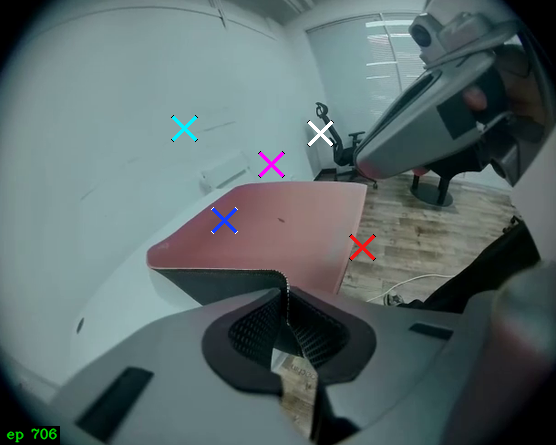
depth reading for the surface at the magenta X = 1154 mm
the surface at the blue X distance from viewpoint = 314 mm
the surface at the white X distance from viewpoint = 1785 mm
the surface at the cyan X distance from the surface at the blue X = 648 mm
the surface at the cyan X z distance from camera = 555 mm
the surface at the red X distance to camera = 945 mm
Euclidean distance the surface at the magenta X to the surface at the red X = 1012 mm
